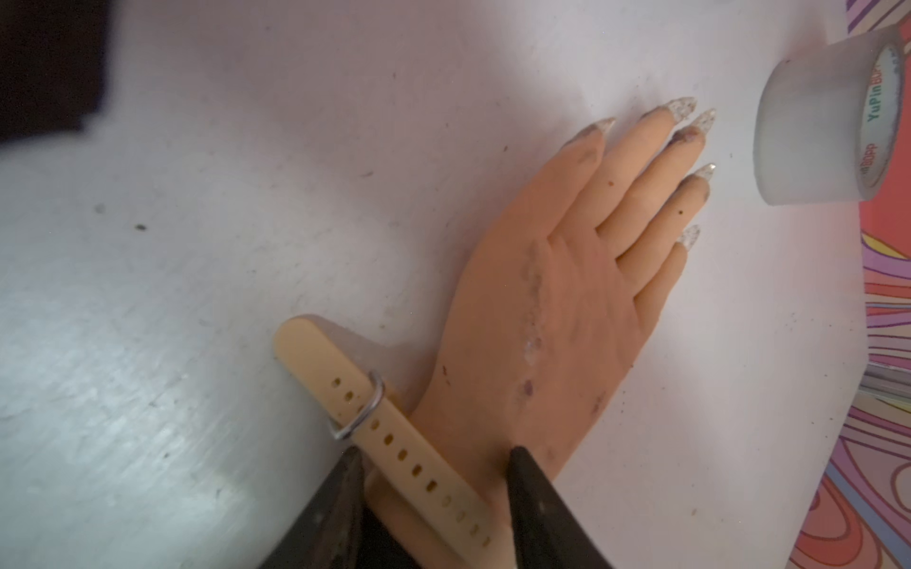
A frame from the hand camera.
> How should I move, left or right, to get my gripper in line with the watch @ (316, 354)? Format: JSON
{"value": "left"}
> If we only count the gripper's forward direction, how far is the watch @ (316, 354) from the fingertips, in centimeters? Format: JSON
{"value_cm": 1.2}
